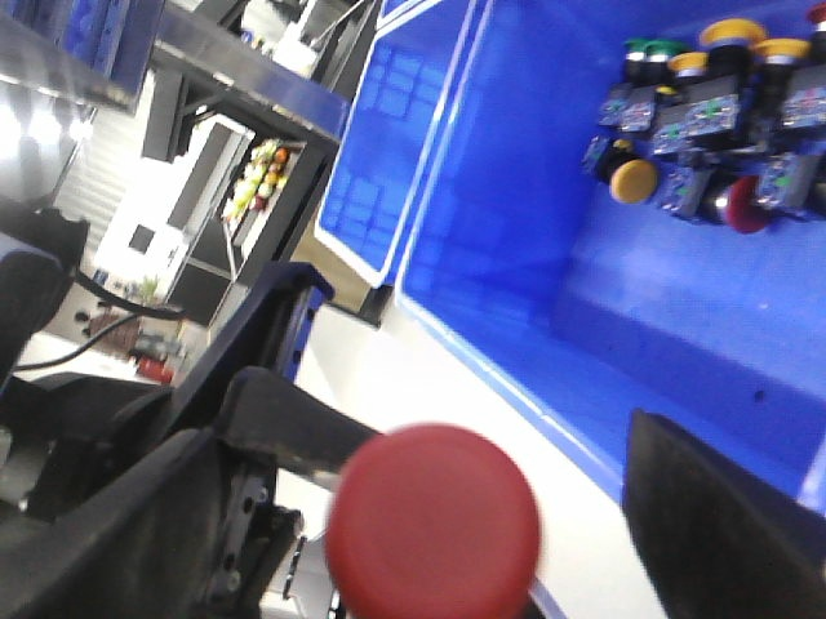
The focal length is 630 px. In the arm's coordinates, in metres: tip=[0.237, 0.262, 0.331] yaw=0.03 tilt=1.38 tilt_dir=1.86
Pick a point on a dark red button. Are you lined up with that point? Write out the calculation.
Dark red button: at (434, 528)
Where the gripper would land if lowered vertically: (425, 469)
Gap right in the image ≈ 0.003 m
Gap up in the image ≈ -0.013 m
Image right, in the arm's axes = (cos(yaw), sin(yaw)) = (cos(0.03), sin(0.03)) = (1.000, 0.030)
Image up, in the arm's axes = (-sin(yaw), cos(yaw)) = (-0.030, 1.000)
Move = gap right × image right + gap up × image up = 0.003 × (1.000, 0.030) + (-0.013) × (-0.030, 1.000) = (0.003, -0.013) m
New position = tip + move = (0.237, 0.262) + (0.003, -0.013) = (0.240, 0.249) m
Length of the move = √(0.003² + (-0.013)²) = 0.013 m
Lined up (within 0.02 m)? 0.013 < 0.02, so yes
